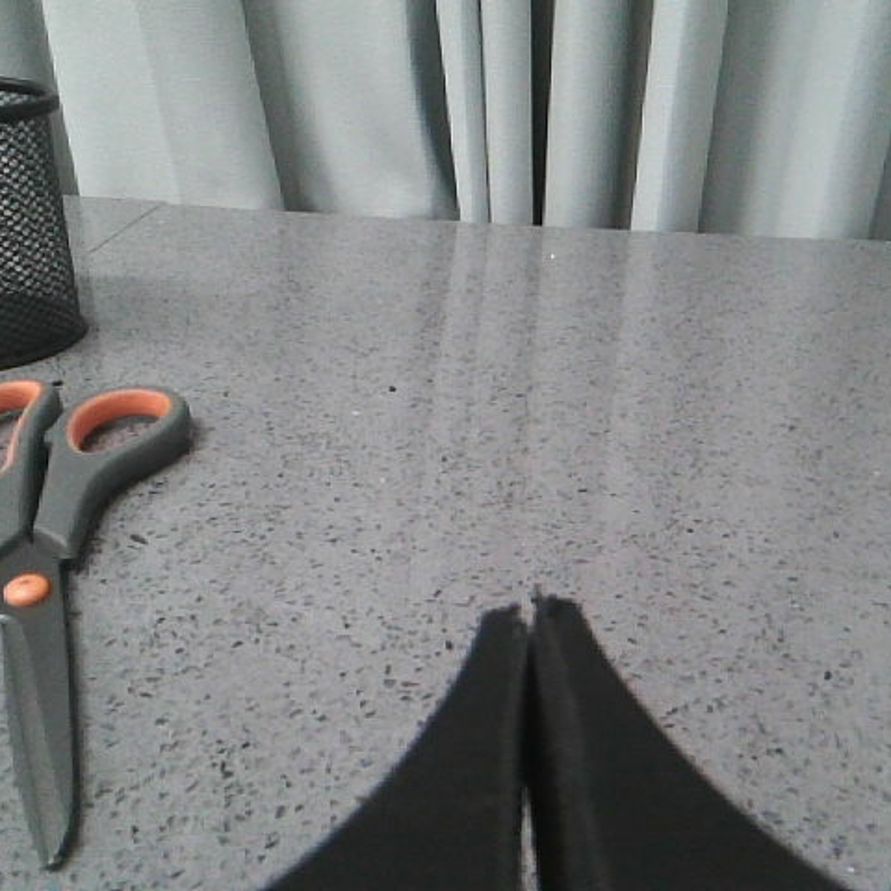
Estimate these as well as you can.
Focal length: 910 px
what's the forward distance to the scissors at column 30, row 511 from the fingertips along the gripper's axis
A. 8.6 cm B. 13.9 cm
B
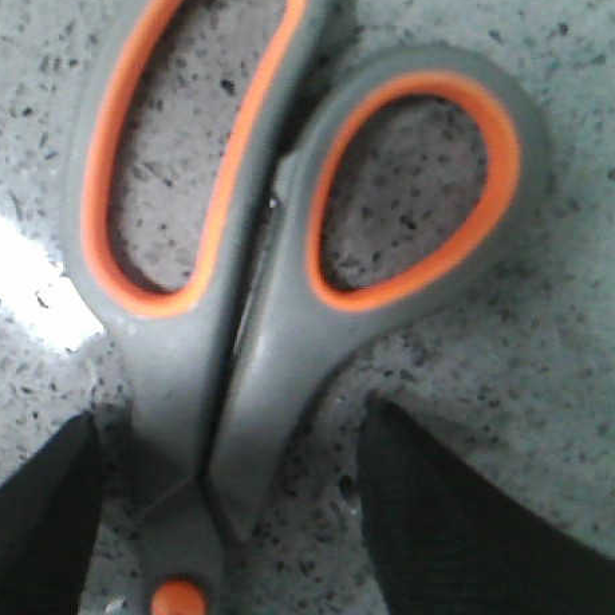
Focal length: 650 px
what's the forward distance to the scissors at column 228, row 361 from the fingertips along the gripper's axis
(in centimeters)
0.7 cm
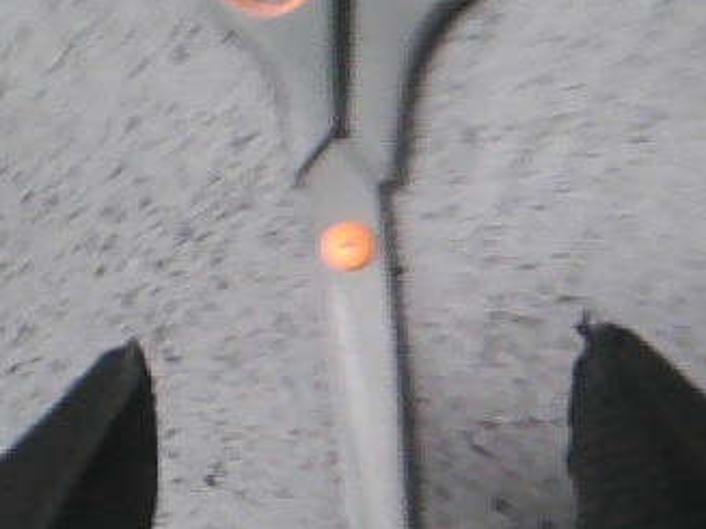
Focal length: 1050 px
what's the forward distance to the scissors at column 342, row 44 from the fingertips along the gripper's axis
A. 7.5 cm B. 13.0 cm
B
